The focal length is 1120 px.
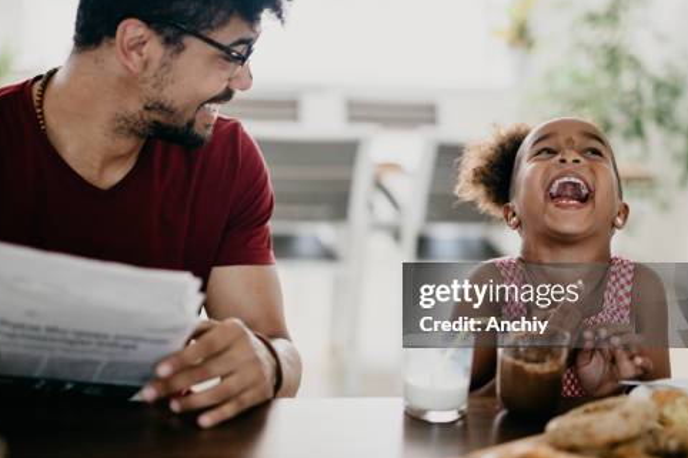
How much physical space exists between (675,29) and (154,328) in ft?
14.9

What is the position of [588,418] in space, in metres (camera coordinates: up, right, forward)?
(-0.19, 0.24, 1.12)

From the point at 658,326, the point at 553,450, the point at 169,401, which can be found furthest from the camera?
the point at 658,326

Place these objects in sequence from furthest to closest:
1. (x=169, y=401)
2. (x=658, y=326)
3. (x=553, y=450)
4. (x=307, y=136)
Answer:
(x=307, y=136) → (x=658, y=326) → (x=169, y=401) → (x=553, y=450)

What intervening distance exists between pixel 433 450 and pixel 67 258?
1.45 ft

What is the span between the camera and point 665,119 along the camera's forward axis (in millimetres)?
4889

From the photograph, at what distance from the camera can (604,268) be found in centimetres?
162

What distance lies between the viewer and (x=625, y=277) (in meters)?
1.61

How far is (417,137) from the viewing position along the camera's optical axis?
6066mm

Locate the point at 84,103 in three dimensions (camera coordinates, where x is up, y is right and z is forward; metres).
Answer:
(0.19, -0.39, 1.69)

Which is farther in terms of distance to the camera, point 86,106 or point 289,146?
point 289,146

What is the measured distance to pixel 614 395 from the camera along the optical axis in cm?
140

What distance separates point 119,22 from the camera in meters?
1.65

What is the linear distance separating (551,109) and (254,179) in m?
3.55

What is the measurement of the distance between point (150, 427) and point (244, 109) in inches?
167

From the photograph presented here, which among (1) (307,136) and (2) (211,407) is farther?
(1) (307,136)

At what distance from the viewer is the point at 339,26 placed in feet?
21.3

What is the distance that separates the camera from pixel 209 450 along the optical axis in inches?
47.1

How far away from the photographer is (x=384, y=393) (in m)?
3.79

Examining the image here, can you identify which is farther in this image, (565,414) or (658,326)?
(658,326)

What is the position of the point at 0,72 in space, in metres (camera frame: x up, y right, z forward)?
(0.75, -1.65, 5.33)

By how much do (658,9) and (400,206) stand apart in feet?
6.14

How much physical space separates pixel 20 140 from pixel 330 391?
228 cm
